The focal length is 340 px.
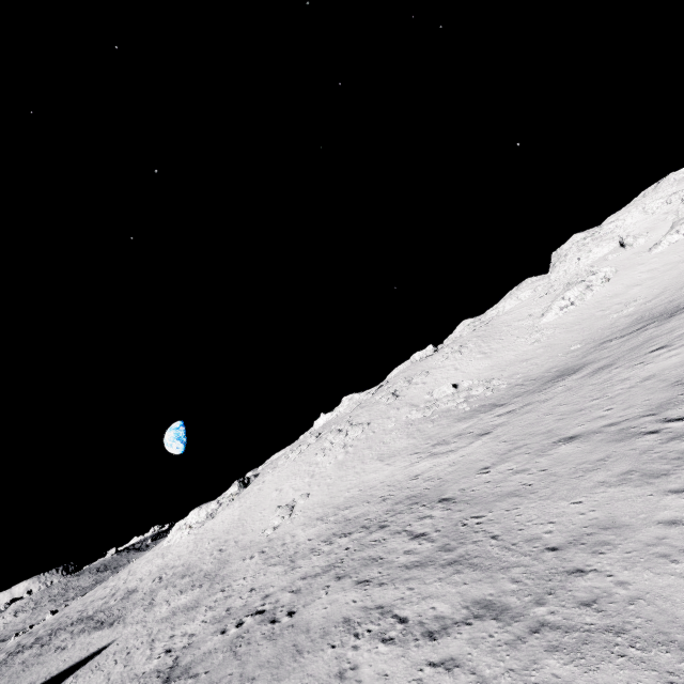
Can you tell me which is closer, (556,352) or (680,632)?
(680,632)

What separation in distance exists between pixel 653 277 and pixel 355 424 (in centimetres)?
3833

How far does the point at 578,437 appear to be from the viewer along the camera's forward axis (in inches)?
626

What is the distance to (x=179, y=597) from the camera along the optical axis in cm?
2734

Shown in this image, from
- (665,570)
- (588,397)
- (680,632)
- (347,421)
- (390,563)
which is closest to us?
(680,632)

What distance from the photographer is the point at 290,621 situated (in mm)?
14227

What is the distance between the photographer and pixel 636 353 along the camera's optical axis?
22.3 meters

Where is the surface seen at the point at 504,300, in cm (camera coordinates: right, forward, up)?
(3124, 6556, 789)

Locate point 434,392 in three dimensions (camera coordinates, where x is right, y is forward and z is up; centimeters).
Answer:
(1085, 4016, -596)

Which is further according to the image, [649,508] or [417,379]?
[417,379]

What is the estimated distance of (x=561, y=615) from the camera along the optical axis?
8.12m

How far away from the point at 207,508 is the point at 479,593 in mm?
46670

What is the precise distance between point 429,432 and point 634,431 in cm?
1967

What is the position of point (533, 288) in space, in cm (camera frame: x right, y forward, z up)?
(3418, 6094, 962)

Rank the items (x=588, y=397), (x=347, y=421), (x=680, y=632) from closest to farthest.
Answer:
(x=680, y=632), (x=588, y=397), (x=347, y=421)

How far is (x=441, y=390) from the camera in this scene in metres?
39.5

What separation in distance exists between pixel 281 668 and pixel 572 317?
4527cm

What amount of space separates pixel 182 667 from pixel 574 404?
24058 millimetres

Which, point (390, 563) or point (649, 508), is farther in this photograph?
point (390, 563)

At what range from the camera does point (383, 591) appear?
12609 mm

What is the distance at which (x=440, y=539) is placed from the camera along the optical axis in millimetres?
14047

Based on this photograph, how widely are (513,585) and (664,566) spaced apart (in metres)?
3.58

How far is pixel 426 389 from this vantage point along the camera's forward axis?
144 ft
